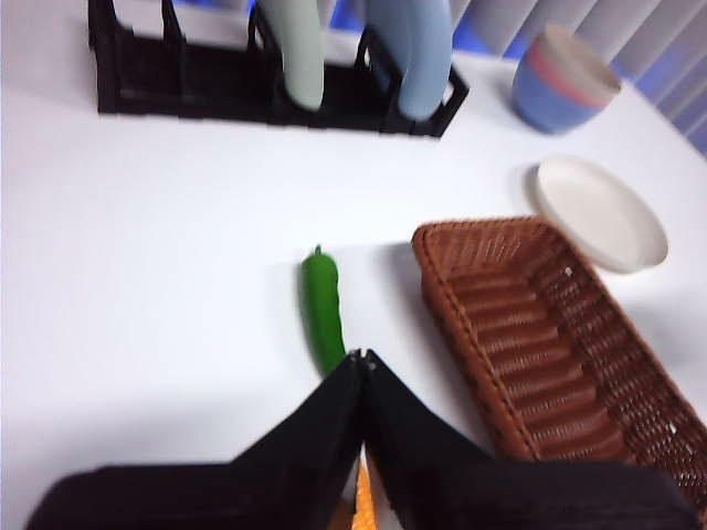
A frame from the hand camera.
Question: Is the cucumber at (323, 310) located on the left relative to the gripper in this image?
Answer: yes

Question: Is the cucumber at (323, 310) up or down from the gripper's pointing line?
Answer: down

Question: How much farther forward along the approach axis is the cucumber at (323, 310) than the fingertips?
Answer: roughly 24.7 centimetres

